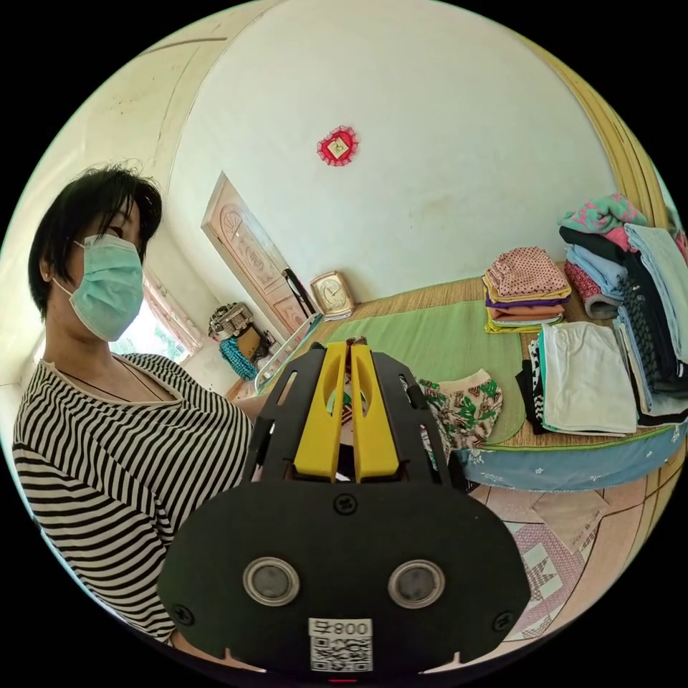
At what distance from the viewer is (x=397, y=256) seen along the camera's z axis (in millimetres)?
1270

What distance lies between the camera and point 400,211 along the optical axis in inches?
41.50

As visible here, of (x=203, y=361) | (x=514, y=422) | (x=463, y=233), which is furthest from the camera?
(x=203, y=361)

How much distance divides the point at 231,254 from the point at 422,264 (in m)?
2.482

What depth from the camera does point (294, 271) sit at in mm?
1845

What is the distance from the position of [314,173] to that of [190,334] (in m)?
3.061

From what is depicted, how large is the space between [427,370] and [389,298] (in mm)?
838

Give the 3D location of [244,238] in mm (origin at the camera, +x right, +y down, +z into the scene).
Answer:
(-1210, -1335, 2017)

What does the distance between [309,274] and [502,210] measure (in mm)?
1576

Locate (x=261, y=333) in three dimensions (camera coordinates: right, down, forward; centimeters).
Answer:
(-136.6, -26.6, 307.5)

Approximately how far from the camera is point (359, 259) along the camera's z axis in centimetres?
143.3

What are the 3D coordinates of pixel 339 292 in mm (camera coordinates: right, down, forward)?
(-55, -489, 1656)

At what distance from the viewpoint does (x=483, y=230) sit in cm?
87.1

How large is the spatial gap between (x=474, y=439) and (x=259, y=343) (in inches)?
123.33

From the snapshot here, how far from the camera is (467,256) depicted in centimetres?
102.9

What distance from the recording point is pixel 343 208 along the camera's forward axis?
1.210 meters

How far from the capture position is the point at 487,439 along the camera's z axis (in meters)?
0.485

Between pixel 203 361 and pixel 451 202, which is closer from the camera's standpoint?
pixel 451 202

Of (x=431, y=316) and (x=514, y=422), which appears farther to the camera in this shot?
(x=431, y=316)

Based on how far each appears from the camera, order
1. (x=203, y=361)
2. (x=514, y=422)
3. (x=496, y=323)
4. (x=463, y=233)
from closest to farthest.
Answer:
(x=514, y=422) < (x=496, y=323) < (x=463, y=233) < (x=203, y=361)

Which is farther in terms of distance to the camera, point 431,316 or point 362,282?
point 362,282

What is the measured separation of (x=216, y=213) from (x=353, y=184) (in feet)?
6.714

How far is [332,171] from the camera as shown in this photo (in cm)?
104.8
